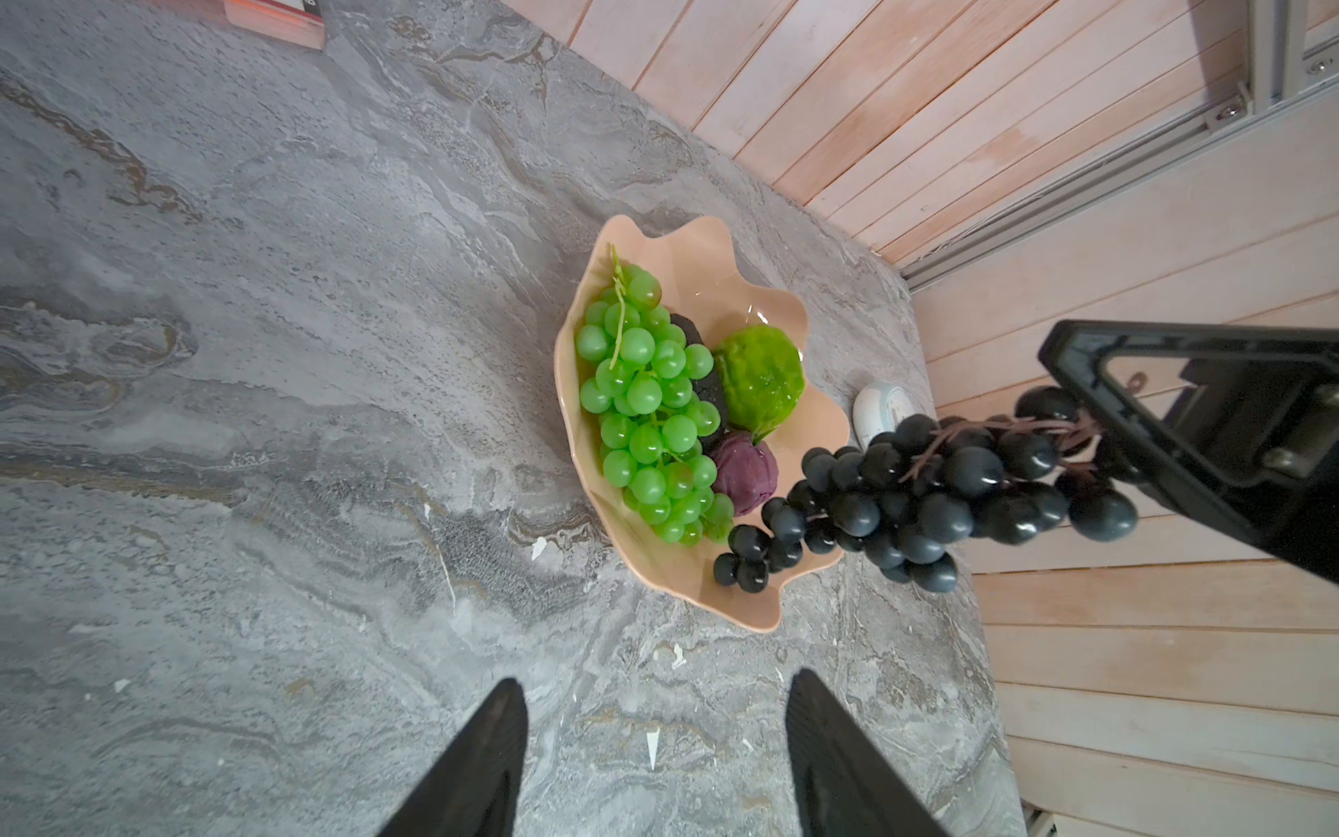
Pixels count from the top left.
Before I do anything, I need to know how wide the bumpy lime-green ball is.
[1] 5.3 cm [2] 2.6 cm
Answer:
[1]
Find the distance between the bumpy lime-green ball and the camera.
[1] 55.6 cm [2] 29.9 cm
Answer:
[2]
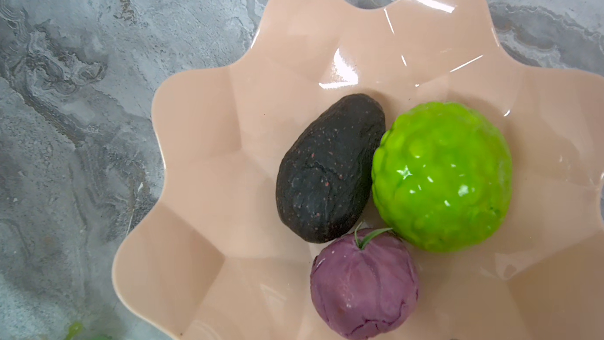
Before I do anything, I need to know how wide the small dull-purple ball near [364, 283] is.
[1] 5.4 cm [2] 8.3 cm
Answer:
[1]
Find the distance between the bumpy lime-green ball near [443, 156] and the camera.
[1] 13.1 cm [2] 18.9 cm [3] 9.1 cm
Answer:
[1]
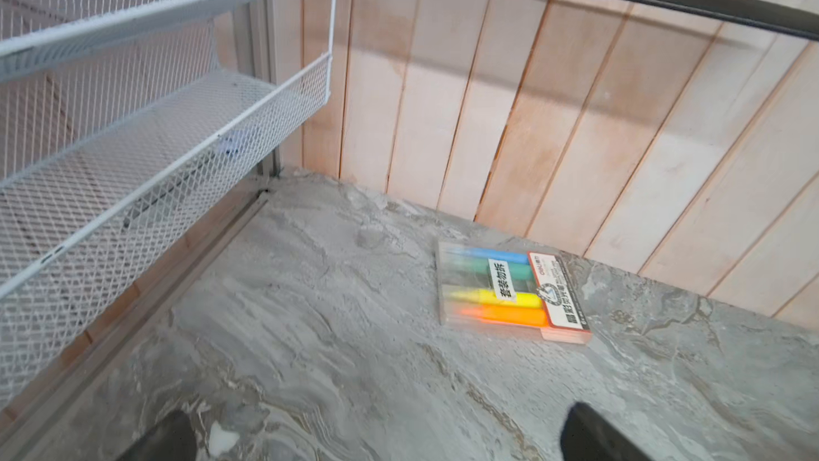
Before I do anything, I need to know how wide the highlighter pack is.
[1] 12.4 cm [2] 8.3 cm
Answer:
[2]
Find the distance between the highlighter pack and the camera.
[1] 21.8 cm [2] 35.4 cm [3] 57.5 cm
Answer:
[2]
